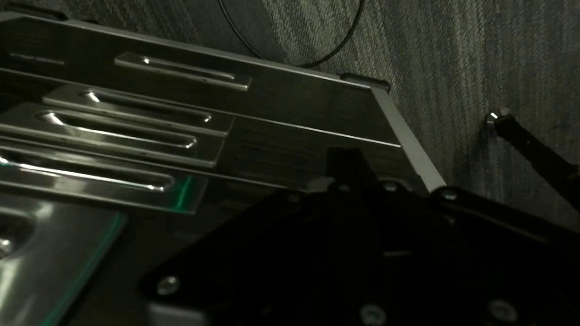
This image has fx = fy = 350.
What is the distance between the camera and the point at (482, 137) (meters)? Approx. 1.058 m
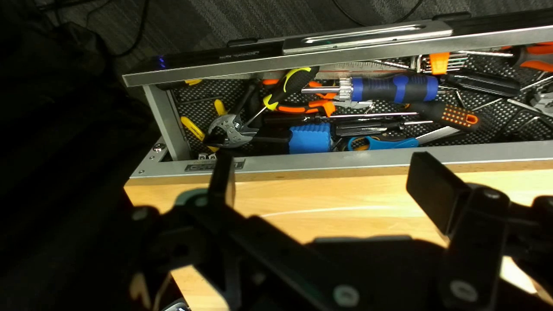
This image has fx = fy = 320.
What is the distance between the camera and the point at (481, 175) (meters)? Approx. 0.450 m
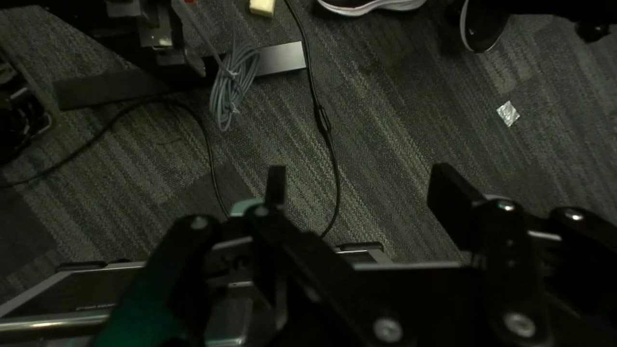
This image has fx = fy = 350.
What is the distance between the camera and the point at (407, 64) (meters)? Approx. 1.073 m
